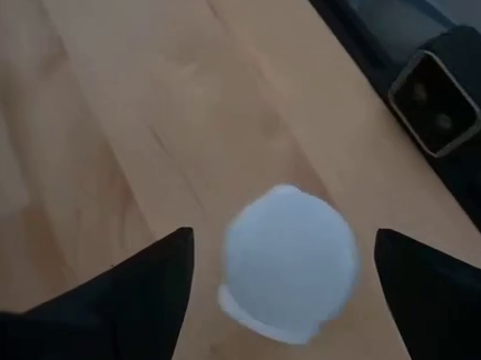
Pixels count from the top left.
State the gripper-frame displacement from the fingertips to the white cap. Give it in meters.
Left 0.001 m; up 0.004 m; back 0.003 m
